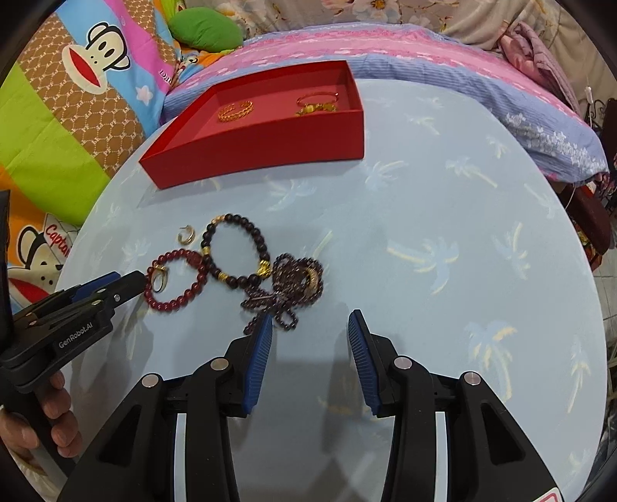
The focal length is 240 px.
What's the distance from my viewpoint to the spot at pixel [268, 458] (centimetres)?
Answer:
about 9.7 centimetres
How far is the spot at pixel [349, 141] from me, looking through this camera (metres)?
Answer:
about 0.185 metres
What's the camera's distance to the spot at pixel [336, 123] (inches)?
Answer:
about 6.7 inches
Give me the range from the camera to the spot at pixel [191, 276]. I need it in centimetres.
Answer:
about 16.8 centimetres
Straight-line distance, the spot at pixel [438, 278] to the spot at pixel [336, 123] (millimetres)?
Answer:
about 139 millimetres
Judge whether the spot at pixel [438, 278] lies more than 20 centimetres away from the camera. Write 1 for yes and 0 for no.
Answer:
0
